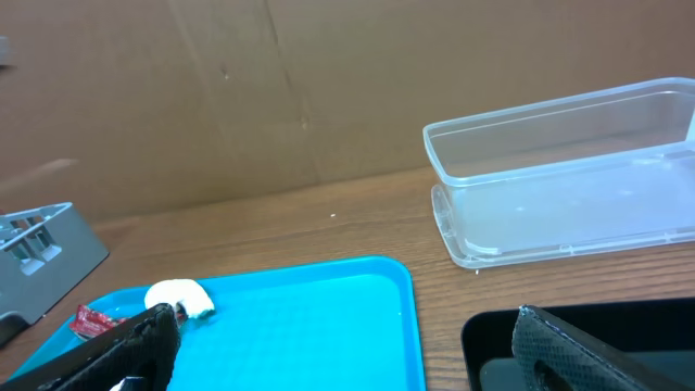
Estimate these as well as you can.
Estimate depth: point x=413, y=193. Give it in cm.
Looks like 54.6 centimetres.
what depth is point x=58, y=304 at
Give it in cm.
Point x=58, y=304 sits about 49.5 centimetres away.
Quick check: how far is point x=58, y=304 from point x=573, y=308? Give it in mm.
It's about 625 millimetres.
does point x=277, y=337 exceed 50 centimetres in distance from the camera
No
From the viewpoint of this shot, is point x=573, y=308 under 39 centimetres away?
Yes
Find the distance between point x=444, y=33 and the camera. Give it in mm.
Roughly 518 millimetres from the viewpoint.
